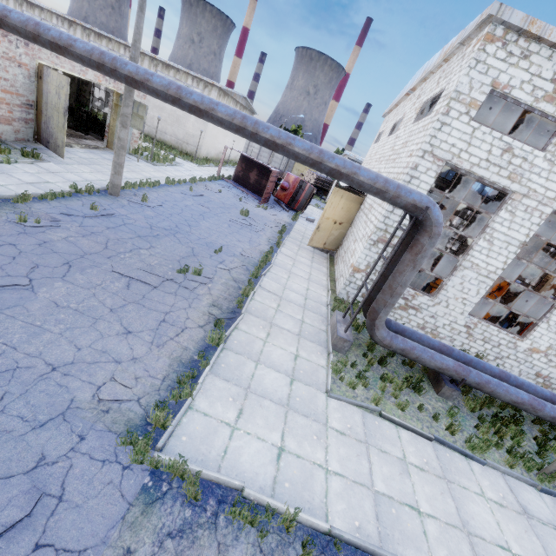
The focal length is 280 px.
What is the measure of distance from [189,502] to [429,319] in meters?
12.3

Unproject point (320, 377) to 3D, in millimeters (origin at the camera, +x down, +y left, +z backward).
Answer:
(2788, -1181, -7793)

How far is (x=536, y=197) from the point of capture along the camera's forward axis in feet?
34.8

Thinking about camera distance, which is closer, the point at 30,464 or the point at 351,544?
the point at 30,464

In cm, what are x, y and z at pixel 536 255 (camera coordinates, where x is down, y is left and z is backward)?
(-440, -5131, -5519)

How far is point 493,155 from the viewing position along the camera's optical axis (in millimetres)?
10336

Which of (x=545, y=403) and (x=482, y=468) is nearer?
(x=482, y=468)

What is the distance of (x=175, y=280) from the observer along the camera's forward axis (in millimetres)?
9125

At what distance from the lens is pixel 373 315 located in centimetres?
870

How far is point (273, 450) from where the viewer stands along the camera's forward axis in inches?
212

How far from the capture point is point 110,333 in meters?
6.30

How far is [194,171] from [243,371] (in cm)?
2408

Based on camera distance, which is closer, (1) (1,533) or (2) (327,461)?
(1) (1,533)

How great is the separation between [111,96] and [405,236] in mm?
22203

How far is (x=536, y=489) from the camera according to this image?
23.9ft

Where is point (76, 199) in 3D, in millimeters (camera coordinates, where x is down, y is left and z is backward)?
(-3248, 8344, -11484)

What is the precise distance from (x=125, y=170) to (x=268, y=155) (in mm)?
49758

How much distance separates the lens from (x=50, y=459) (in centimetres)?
398

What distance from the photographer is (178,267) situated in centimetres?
998

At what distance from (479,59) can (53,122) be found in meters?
19.2

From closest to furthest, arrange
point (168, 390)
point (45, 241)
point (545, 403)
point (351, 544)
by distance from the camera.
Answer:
point (351, 544)
point (168, 390)
point (45, 241)
point (545, 403)

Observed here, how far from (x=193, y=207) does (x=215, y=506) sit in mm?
15239

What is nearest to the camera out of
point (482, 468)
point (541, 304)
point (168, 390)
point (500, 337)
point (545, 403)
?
point (168, 390)
